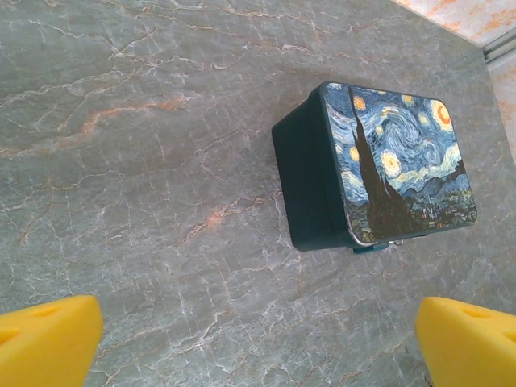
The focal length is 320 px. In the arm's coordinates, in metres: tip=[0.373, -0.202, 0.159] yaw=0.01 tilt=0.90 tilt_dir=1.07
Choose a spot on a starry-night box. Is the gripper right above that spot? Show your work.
Starry-night box: at (373, 176)
Going straight down, the gripper lands at: (148, 301)
Offset right in the image ≈ 0.143 m
Offset up in the image ≈ 0.090 m
Image right, in the arm's axes = (cos(yaw), sin(yaw)) = (cos(0.01), sin(0.01)) = (1.000, 0.010)
Image up, in the arm's axes = (-sin(yaw), cos(yaw)) = (-0.010, 1.000)
Move = offset right · image right + offset up · image up = 0.143 · (1.000, 0.010) + 0.090 · (-0.010, 1.000) = (0.142, 0.091) m
New position = tip + move = (0.373, -0.202) + (0.142, 0.091) = (0.515, -0.111) m
Length of the move = √(0.142² + 0.091²) = 0.169 m
Lined up (within 0.02 m)? 0.169 ≥ 0.02, so no
